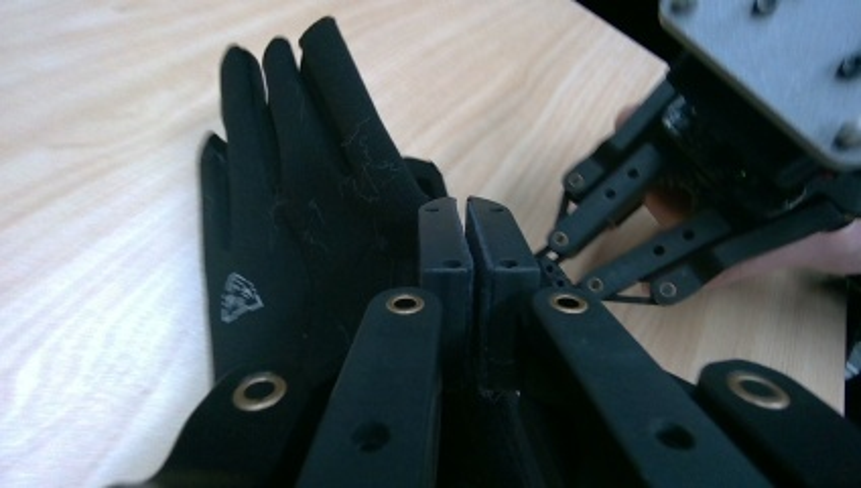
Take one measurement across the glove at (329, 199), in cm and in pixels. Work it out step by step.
Physical size: about 10.7 cm
Edges: (204, 205), (443, 195)
Apparent size = sqrt((443 - 204)^2 + (205 - 195)^2) = 239 px
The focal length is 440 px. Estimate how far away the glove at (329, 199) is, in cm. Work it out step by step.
Distance = focal length * physical size / apparent size = 440 * 10.7 / 239 = 19.7 cm
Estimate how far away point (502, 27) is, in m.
0.33
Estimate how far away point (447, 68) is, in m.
0.28
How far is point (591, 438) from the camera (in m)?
0.06
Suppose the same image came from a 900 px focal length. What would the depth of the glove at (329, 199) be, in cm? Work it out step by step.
Distance = focal length * physical size / apparent size = 900 * 10.7 / 239 = 40.3 cm
